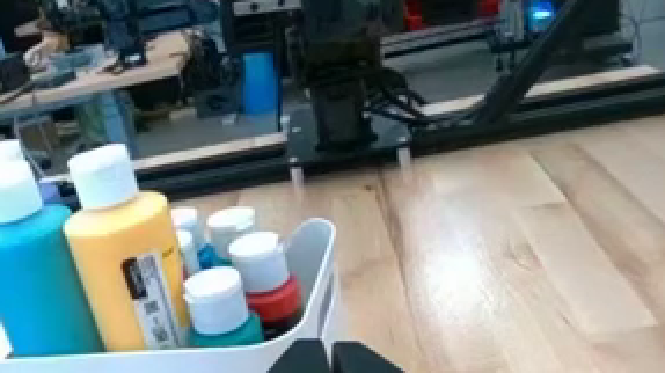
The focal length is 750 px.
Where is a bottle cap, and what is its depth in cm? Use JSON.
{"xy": [103, 174], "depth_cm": 33.1}
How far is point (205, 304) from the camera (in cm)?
33.7
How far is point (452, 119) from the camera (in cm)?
75.0
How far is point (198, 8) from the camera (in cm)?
213.0
